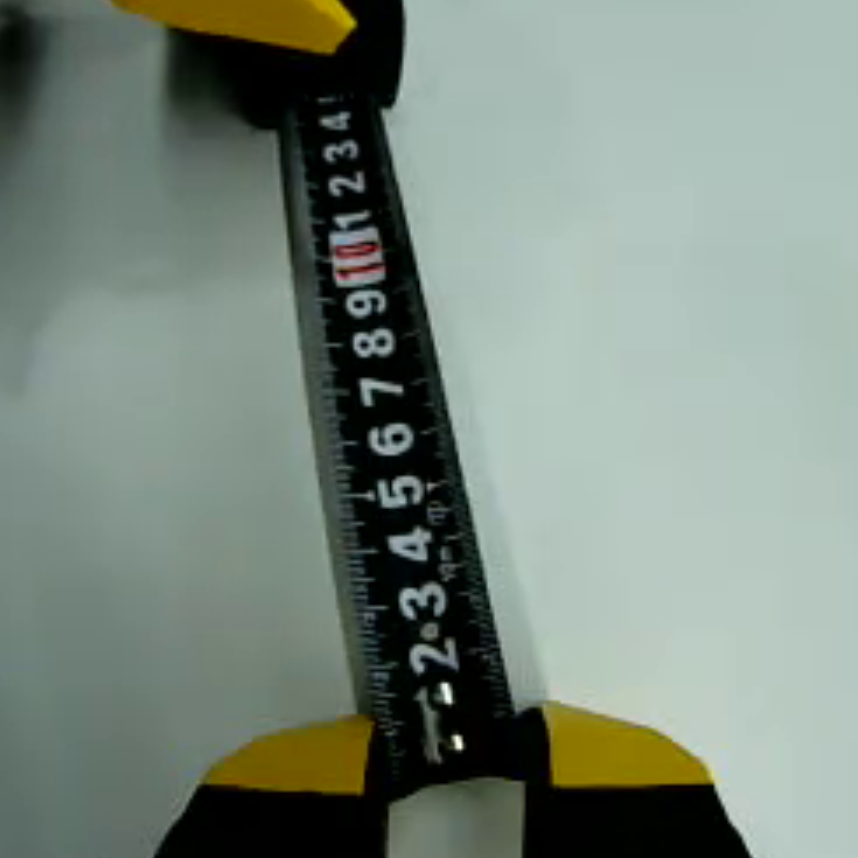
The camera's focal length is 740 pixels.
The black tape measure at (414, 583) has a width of 2.4 centimeters.
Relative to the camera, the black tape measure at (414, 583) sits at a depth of 11.4 centimeters.
